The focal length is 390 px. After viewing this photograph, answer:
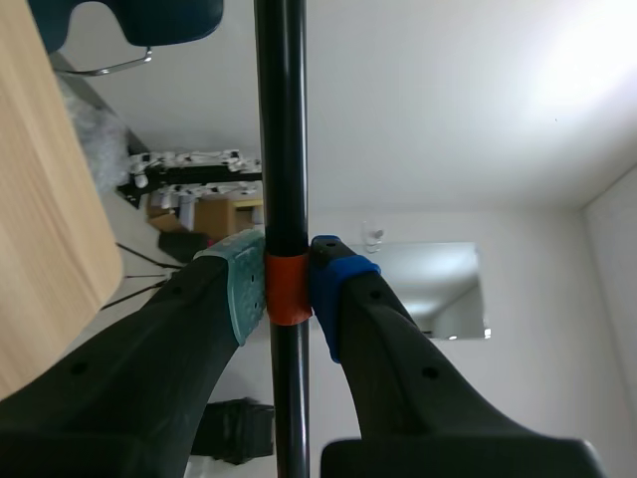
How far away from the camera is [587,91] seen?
1.500m

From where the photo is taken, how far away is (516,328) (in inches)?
92.17

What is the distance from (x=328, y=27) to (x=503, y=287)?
187.6 cm

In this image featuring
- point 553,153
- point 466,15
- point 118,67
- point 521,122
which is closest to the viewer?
point 118,67

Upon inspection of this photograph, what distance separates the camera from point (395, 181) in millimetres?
2214

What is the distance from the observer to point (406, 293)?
2.542m

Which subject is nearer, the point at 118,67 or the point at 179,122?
the point at 118,67

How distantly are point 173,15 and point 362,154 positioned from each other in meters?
1.287

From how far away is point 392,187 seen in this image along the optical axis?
228.1 centimetres

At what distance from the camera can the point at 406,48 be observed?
4.364 feet

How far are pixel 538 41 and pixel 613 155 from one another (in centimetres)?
99.0

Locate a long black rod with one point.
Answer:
(283, 129)

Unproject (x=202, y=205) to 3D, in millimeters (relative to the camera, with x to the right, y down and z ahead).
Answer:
(-729, -186, 2321)

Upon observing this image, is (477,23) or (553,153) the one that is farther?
(553,153)

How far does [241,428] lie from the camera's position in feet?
6.425

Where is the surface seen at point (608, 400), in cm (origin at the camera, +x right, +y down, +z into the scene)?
(162.4, 93.8, 219.7)

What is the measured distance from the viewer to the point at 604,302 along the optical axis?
7.650 feet

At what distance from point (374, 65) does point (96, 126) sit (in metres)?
1.087
